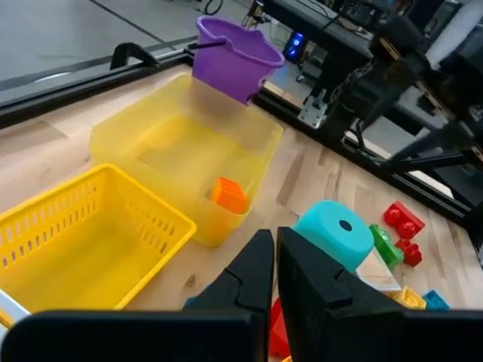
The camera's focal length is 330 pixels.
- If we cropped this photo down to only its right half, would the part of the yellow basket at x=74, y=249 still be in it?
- no
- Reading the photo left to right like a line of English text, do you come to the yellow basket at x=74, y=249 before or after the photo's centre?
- before
